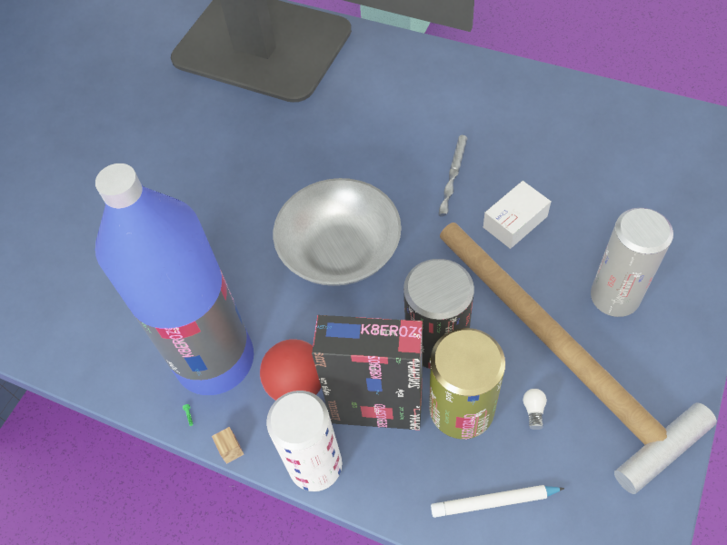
**Question:** Depth to the block @ 227,445, please. (Unit: cm) Leave out the unit.
**Answer:** 74.5

**Question:** Find the distance between the bowl @ 337,232 and the camera. (Unit: cm) Leave out the unit.
**Answer:** 89.7

**Question:** Of the box @ 370,370 and the hammer @ 590,372, which sits deeper in the scene?
**Answer:** hammer

